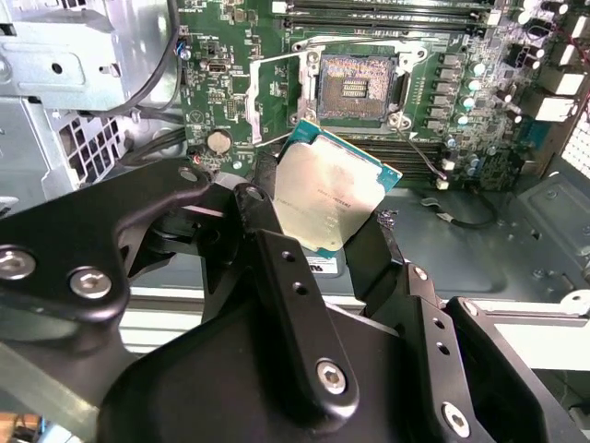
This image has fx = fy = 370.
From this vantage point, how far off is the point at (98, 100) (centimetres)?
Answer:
Approximately 22 centimetres.
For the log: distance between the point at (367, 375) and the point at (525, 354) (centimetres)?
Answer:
Just about 23 centimetres.
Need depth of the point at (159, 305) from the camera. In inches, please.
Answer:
Roughly 9 inches.
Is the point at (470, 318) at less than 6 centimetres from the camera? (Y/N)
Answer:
N
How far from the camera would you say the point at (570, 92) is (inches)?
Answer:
Approximately 10 inches.
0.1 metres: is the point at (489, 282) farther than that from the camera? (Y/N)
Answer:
Y
